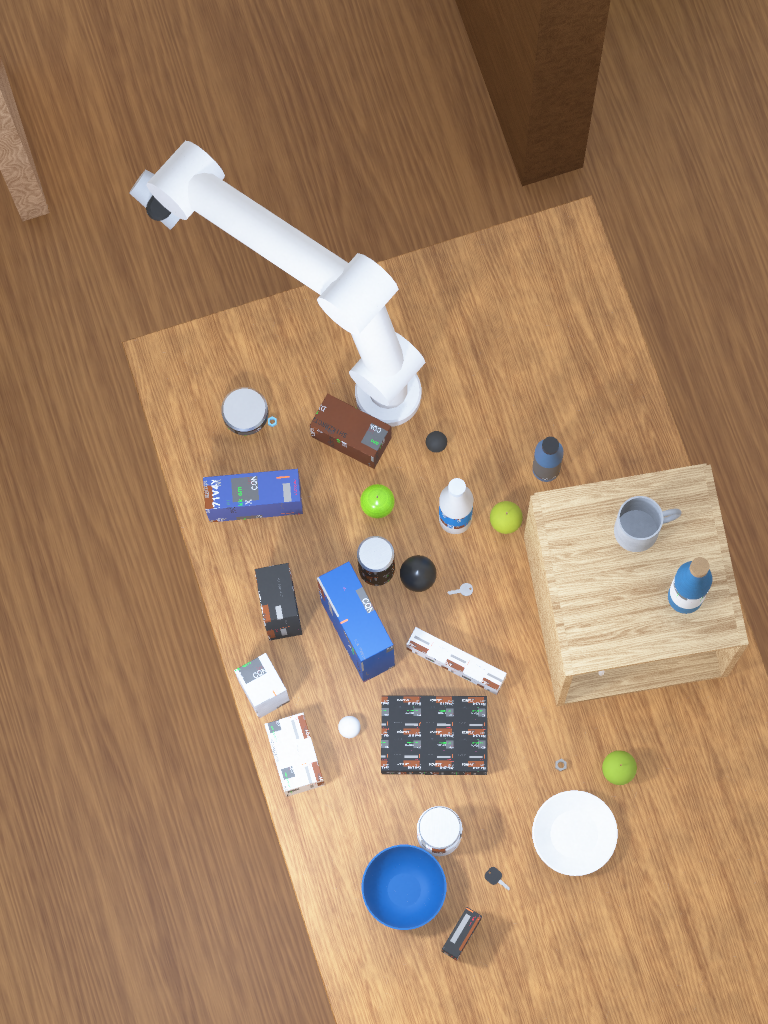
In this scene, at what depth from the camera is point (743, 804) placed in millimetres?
4506

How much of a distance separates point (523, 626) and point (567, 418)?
399 mm

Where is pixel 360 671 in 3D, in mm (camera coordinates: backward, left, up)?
(-4500, 42, -282)

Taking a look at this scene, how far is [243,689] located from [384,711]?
0.835 ft

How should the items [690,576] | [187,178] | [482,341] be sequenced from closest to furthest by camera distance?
[690,576]
[187,178]
[482,341]

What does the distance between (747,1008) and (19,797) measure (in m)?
1.710

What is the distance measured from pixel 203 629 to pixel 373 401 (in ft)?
3.244

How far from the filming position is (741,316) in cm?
560.0

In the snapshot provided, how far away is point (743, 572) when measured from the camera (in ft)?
17.919

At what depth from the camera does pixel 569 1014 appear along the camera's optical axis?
4423 millimetres

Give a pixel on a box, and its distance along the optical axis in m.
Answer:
(278, 601), 4.428 m

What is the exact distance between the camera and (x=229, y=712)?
5.405 meters

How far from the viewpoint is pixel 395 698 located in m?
4.512

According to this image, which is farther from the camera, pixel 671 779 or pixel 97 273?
pixel 97 273

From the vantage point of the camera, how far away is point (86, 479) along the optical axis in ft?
18.152

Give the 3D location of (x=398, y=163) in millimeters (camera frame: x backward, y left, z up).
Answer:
(-5698, -32, 780)

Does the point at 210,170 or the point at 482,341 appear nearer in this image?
the point at 210,170

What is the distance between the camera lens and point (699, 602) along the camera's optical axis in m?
4.208
